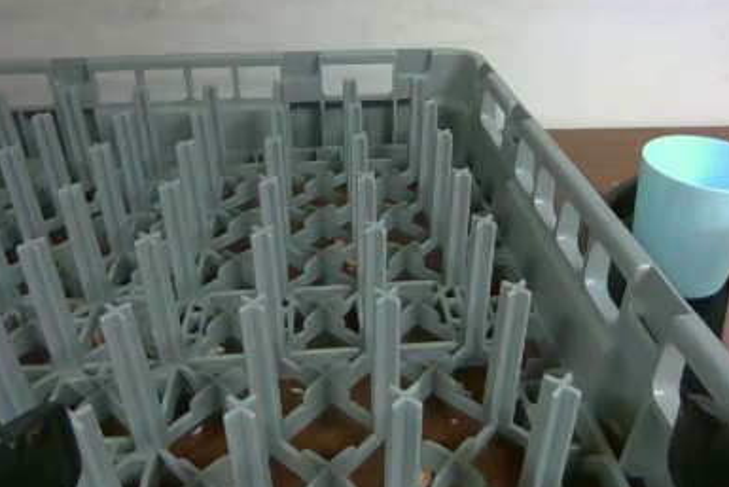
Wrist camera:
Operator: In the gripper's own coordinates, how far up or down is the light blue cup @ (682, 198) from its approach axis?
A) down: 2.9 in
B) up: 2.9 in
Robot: A
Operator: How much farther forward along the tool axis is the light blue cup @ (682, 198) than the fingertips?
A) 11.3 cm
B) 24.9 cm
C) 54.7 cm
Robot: B
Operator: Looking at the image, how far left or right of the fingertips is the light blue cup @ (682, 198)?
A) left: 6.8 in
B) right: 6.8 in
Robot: B
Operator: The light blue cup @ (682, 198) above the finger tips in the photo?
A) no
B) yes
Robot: B
